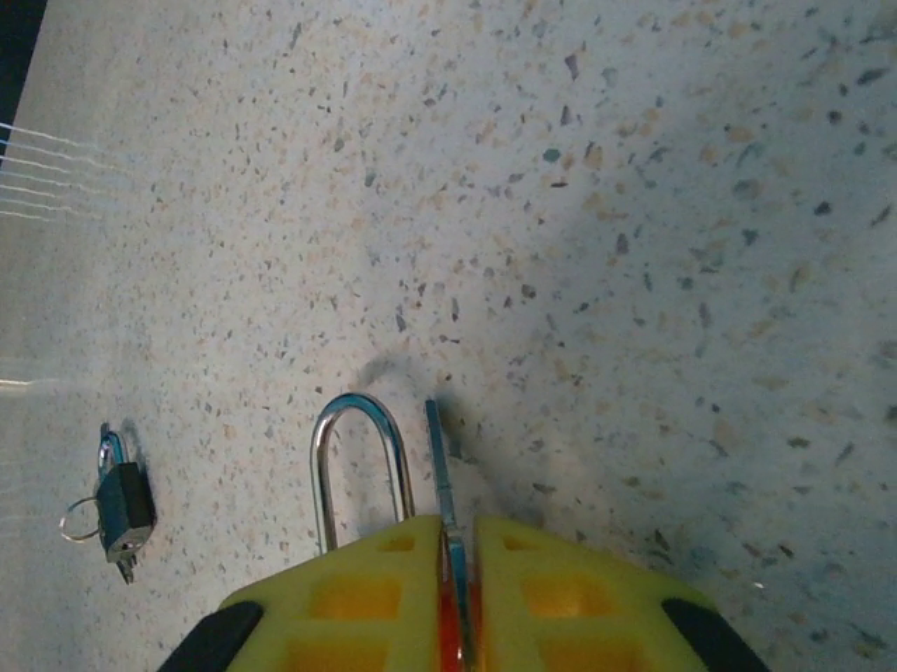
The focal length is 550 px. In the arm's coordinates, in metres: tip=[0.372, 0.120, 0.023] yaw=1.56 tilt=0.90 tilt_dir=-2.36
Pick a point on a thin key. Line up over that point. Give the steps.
Thin key: at (440, 469)
Spot straight below the gripper: (502, 532)
Offset right in the image ≈ -0.007 m
Offset up in the image ≈ 0.012 m
Image right, in the arm's axes = (cos(yaw), sin(yaw)) = (cos(1.56), sin(1.56)) = (0.011, 1.000)
Image up, in the arm's axes = (-sin(yaw), cos(yaw)) = (-1.000, 0.011)
Move = offset right · image right + offset up · image up = -0.007 · (0.011, 1.000) + 0.012 · (-1.000, 0.011) = (-0.012, -0.007) m
New position = tip + move = (0.372, 0.120) + (-0.012, -0.007) = (0.360, 0.113) m
Distance to move = √((-0.012)² + (-0.007)²) = 0.014 m
Lined up already (within 0.02 m)? 0.014 < 0.02, so yes
